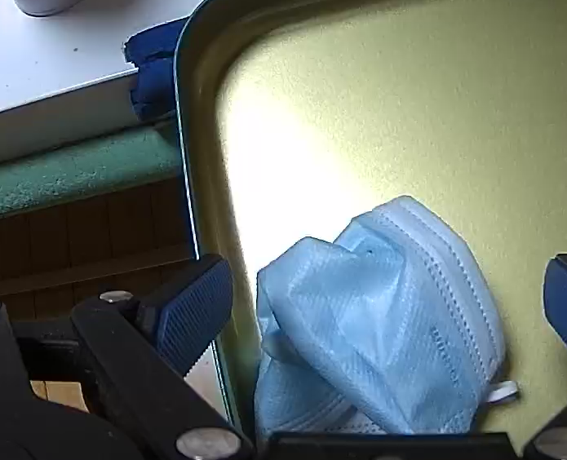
> Camera distance of the spot at (x=193, y=24)?
9 inches or so.
> Which of the spot at (x=95, y=115) and the spot at (x=461, y=452) is at the greater distance from the camera?
The spot at (x=95, y=115) is further away.
> For this image, determine the depth of the spot at (x=475, y=121).
Approximately 9 inches.
> Please tell me the depth of the spot at (x=327, y=165) as seen from the camera.
Estimated at 9 inches.
> In this picture, how far from the camera is the spot at (x=361, y=81)?
It's roughly 9 inches from the lens.
> What's the distance from my viewpoint to the spot at (x=533, y=178)?
The depth is 8 inches.
> How distant is the spot at (x=533, y=178) from the spot at (x=193, y=24)?
Around 6 inches, point to point.
